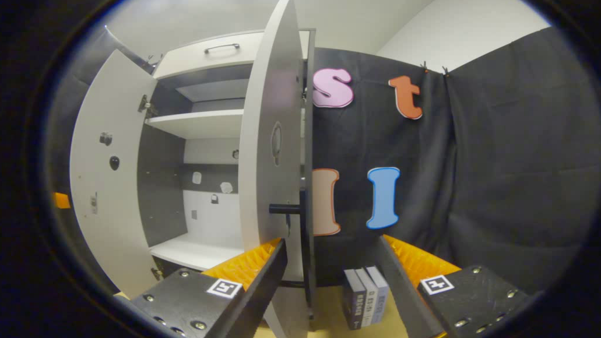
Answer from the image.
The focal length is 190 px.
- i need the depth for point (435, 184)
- 68.7 centimetres
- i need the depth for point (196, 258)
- 43.9 centimetres
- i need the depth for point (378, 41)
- 152.6 centimetres
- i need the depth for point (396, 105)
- 73.2 centimetres
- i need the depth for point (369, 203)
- 73.6 centimetres
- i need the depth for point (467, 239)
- 54.9 centimetres
